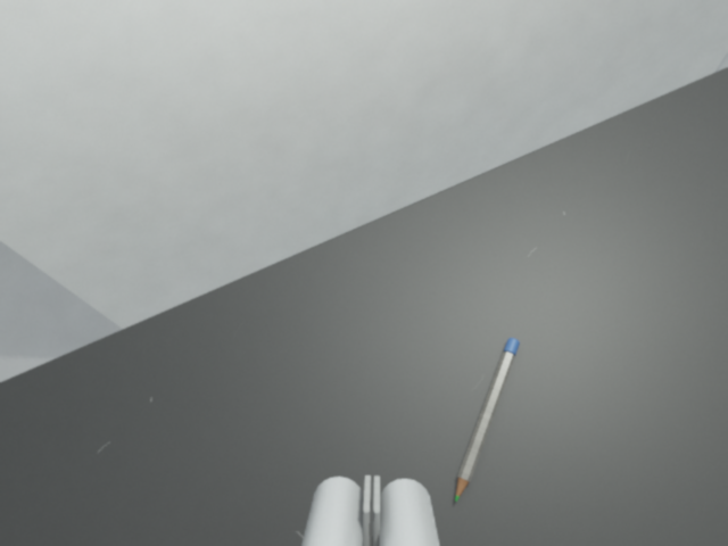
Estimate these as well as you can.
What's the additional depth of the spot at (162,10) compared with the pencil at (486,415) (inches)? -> 9.9 inches
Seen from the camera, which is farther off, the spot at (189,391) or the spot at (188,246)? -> the spot at (188,246)
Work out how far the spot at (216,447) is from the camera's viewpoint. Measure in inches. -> 13.5 inches
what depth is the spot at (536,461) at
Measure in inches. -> 12.8 inches
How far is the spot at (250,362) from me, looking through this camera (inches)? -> 14.3 inches
